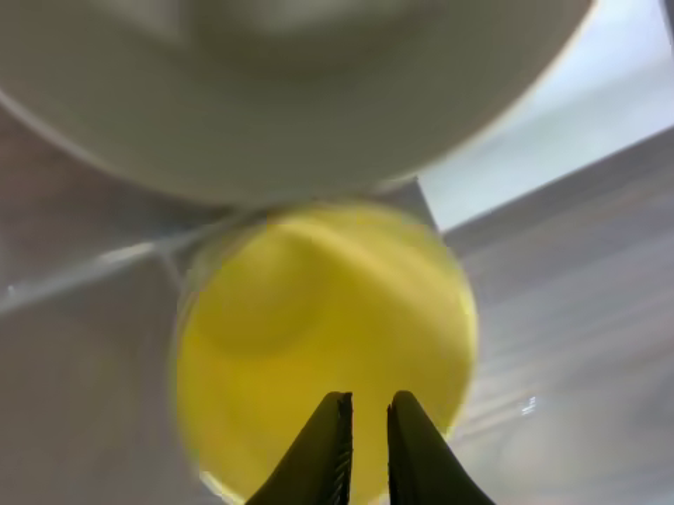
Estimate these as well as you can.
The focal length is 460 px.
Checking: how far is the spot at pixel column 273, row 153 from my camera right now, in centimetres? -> about 13 cm
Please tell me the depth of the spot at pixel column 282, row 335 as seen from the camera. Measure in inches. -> about 8 in
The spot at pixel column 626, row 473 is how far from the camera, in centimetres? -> about 24 cm
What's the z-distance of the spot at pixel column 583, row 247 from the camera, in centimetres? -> about 21 cm
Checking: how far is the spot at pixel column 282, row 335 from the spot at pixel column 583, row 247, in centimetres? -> about 15 cm
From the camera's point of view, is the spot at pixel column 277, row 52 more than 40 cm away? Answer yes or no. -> no
